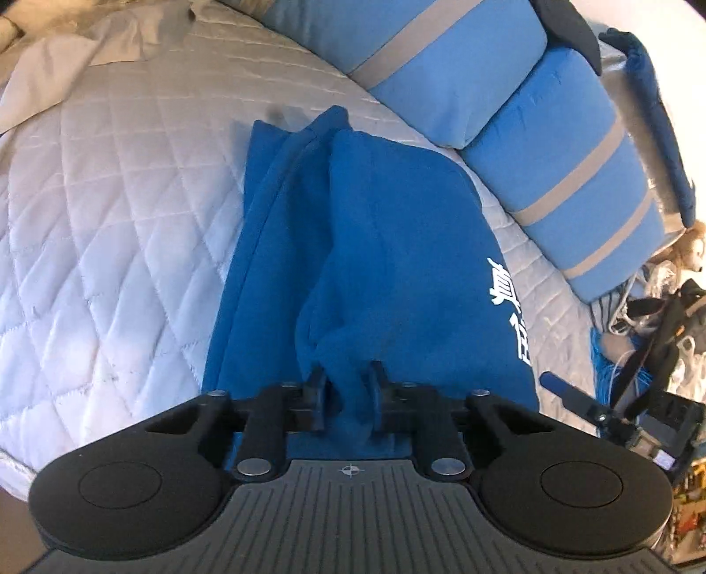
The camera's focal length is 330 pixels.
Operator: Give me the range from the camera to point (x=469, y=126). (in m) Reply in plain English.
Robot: The camera depth at point (x=469, y=126) is 0.436 m.
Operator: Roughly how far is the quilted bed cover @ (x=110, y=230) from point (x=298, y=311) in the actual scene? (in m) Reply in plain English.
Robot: distance from the quilted bed cover @ (x=110, y=230) to point (x=298, y=311) is roughly 0.130 m
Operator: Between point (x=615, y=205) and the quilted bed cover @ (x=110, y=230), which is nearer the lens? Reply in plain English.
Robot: Of the quilted bed cover @ (x=110, y=230) and point (x=615, y=205), the shallower in depth is the quilted bed cover @ (x=110, y=230).
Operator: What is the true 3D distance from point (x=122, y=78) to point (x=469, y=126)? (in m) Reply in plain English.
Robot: The distance separating point (x=122, y=78) and point (x=469, y=126) is roughly 0.463 m.
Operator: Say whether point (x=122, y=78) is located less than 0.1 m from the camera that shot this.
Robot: nope
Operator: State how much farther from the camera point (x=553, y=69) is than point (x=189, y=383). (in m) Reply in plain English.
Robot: From the viewpoint, point (x=553, y=69) is farther than point (x=189, y=383) by approximately 0.199 m.
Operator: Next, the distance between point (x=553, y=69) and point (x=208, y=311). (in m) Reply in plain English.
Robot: Measured point to point, point (x=553, y=69) and point (x=208, y=311) are 0.588 m apart.
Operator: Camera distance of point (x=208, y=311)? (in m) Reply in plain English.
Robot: Point (x=208, y=311) has a depth from the camera of 0.185 m.
